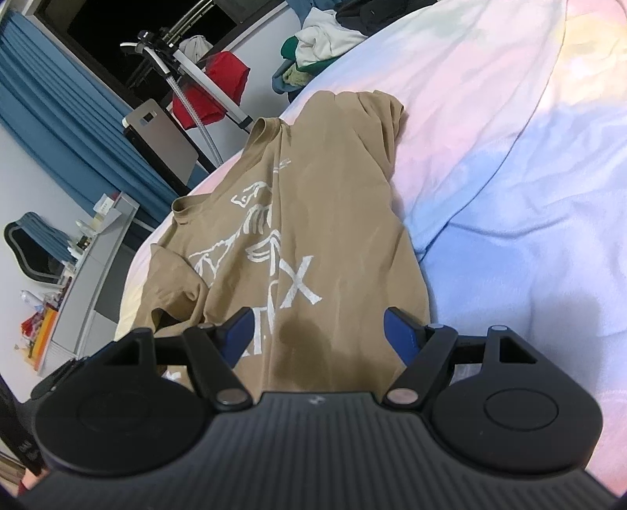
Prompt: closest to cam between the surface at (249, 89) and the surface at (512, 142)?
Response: surface at (512, 142)

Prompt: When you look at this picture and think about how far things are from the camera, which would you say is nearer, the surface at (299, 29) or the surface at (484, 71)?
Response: surface at (484, 71)

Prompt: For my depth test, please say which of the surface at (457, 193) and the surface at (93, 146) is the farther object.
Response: surface at (93, 146)

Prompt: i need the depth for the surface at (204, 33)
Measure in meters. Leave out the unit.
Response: 1.57

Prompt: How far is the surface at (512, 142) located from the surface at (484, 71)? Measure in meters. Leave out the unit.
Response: 0.13

